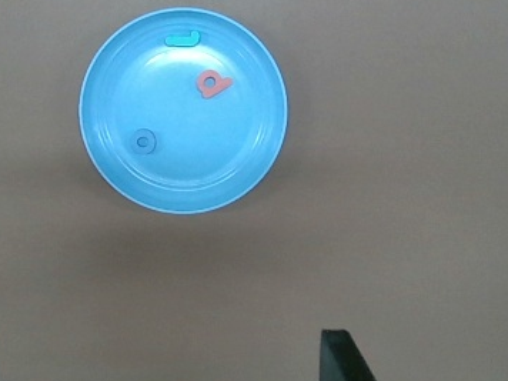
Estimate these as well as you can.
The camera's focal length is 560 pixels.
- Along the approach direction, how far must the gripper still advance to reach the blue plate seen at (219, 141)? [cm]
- Still 38.6 centimeters.
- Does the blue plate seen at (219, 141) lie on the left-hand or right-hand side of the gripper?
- Hmm, right.
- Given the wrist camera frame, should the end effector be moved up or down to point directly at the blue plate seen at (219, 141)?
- In the picture, up.
